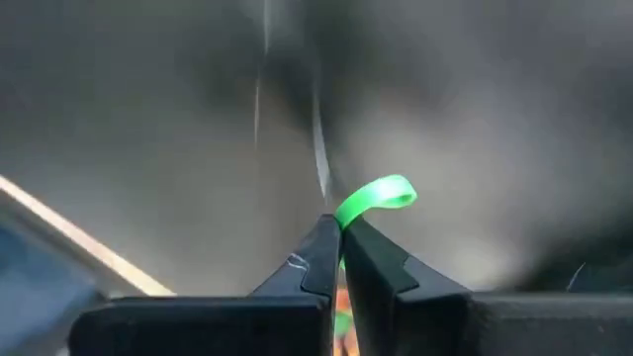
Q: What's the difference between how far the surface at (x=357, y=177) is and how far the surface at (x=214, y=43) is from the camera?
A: 27 mm
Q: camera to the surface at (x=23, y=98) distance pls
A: 136 mm
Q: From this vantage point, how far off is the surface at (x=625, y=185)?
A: 152 mm
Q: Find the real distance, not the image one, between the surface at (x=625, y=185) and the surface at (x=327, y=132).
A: 146 mm
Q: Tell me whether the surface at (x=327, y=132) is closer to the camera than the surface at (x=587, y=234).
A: yes
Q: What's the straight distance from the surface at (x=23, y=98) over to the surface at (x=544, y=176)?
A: 237 mm
